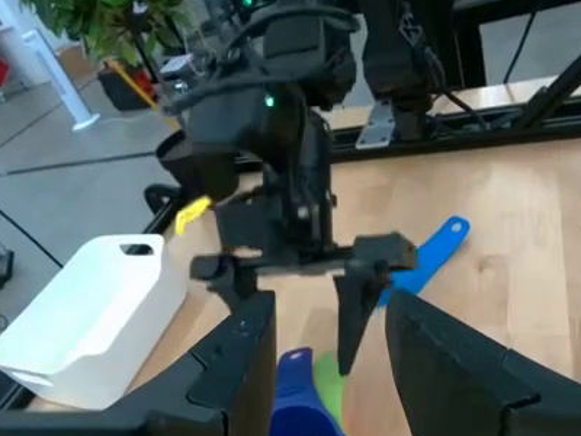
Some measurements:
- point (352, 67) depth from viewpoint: 38 cm
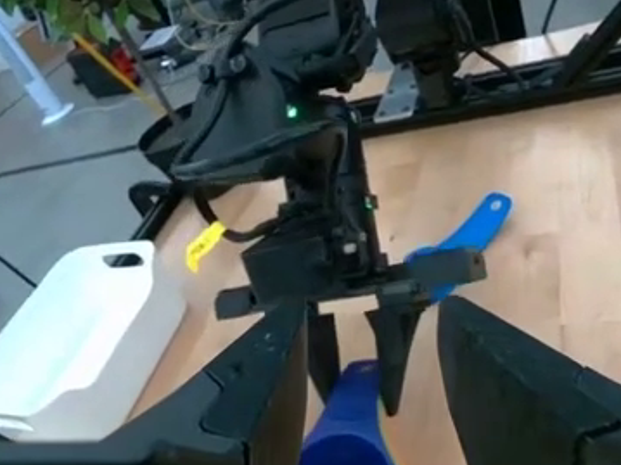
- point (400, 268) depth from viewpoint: 33 cm
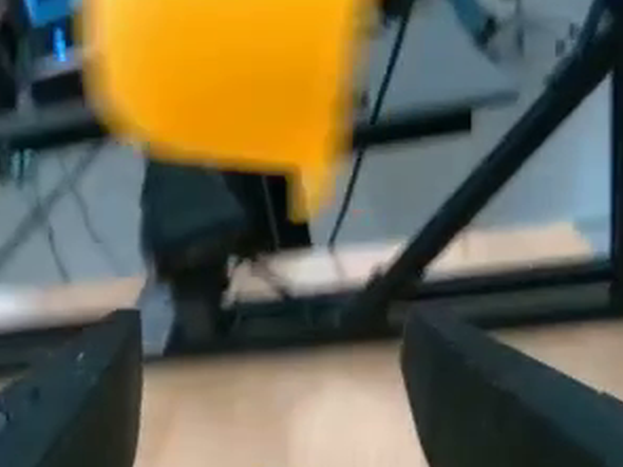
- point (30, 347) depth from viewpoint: 64 cm
